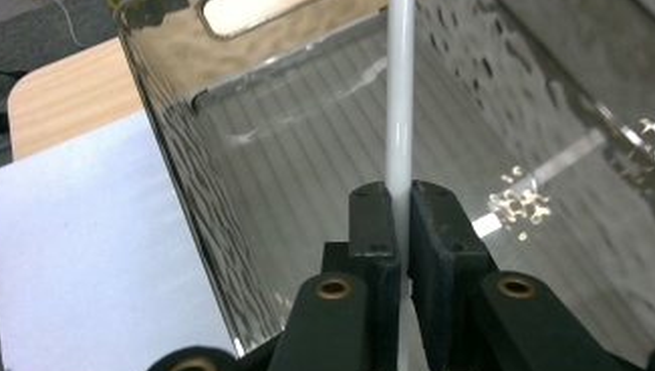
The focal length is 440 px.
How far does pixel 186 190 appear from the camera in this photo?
16.9 centimetres

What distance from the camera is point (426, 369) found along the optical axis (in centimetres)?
19.2

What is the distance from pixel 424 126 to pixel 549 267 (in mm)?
99

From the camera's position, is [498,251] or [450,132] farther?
[450,132]

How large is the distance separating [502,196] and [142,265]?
19.2 cm

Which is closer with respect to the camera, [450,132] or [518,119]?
[518,119]

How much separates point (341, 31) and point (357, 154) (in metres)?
0.092

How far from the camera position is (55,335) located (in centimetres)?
22.9

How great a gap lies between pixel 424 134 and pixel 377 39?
7.6 centimetres

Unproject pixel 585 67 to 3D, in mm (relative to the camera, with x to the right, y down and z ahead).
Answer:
(132, -60, 213)

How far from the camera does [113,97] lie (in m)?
0.316

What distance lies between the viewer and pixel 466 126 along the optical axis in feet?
0.786

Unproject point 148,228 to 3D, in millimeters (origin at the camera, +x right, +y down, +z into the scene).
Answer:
(-97, 24, 246)

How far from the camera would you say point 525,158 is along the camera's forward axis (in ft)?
0.715

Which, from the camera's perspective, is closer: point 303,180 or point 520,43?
point 520,43

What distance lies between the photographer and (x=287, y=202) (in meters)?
0.238

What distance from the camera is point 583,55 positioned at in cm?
21.1
